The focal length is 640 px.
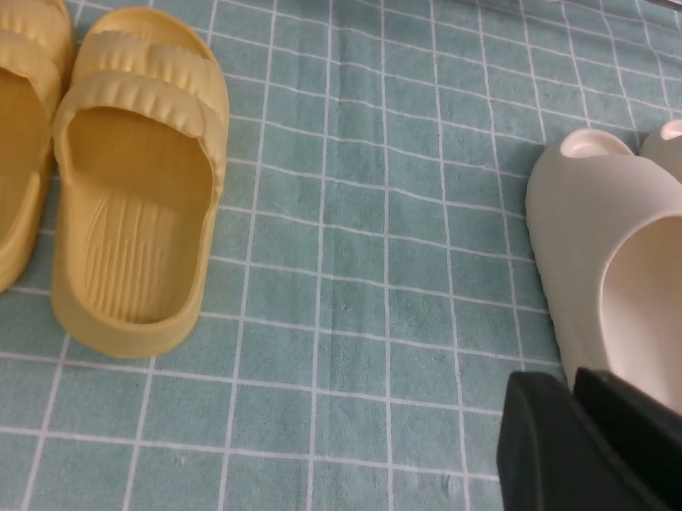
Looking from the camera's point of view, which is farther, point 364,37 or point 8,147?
point 364,37

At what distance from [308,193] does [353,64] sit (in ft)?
0.457

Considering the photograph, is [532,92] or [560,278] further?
[532,92]

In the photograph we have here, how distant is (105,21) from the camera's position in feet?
1.439

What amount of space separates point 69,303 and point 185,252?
7.5cm

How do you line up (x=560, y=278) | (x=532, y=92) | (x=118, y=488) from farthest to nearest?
(x=532, y=92) > (x=560, y=278) > (x=118, y=488)

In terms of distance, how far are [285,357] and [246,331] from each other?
28 mm

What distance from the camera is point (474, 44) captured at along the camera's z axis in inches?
22.97

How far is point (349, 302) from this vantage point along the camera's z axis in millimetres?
417

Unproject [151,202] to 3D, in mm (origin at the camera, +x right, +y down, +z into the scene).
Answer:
(-118, -33, 398)

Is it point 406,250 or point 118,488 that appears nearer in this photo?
point 118,488

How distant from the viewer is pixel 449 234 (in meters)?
0.468

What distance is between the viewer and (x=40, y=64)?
37.1cm

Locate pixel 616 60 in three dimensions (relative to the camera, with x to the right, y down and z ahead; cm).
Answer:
(26.3, -18.7, 63.0)

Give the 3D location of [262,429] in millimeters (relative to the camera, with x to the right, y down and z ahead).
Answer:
(-45, 99, 362)

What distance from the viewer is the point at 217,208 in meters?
0.424

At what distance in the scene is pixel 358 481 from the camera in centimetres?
36.3

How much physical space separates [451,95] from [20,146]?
0.333 metres

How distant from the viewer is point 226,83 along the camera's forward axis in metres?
0.479

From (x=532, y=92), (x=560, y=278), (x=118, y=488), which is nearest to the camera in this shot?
(x=118, y=488)

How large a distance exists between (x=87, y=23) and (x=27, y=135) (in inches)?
4.78

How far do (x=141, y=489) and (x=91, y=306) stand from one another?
3.90 inches

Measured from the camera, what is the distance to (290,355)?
388mm
